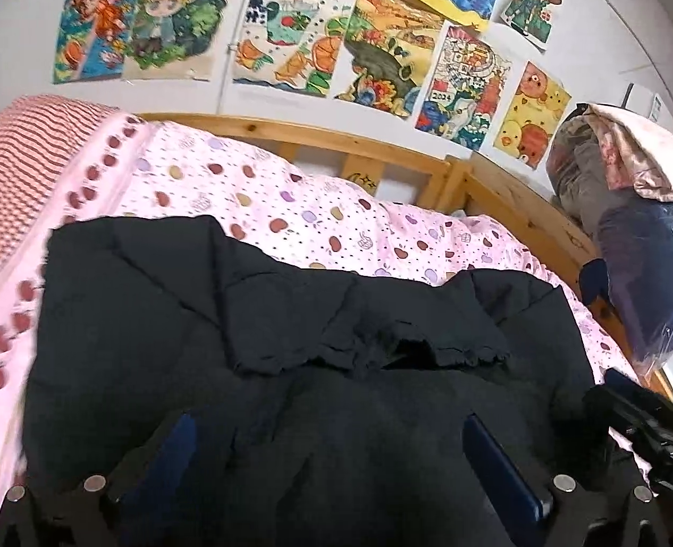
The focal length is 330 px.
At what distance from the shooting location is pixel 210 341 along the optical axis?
0.182 metres

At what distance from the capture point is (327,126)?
0.854 m

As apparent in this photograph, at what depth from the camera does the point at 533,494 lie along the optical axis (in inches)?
2.17

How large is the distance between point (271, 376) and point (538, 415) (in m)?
0.228

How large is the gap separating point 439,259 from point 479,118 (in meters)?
0.762

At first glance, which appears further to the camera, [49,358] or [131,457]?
[49,358]

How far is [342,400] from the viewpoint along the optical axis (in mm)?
169

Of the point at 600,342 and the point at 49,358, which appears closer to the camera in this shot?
the point at 49,358

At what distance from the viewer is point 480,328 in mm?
287

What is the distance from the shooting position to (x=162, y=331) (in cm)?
16.9

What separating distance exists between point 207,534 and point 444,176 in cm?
101.5

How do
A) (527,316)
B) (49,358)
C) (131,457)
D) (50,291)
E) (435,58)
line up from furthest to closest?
(435,58) > (527,316) > (50,291) > (49,358) > (131,457)

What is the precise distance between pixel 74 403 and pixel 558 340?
16.33 inches

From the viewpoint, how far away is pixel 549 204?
0.660 meters

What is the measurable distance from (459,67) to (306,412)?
1.013 meters

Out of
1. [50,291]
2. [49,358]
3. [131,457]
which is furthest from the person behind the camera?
[50,291]

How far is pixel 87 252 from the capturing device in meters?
0.172

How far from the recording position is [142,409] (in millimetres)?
129

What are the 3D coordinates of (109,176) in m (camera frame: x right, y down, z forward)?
(-0.224, -0.107, 0.262)

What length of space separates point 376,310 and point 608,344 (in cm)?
38.9

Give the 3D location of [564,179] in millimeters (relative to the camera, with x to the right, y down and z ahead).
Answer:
(510, -231, 591)

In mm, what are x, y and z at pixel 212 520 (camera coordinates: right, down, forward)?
(-50, 98, 98)

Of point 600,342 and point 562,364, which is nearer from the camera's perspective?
point 562,364
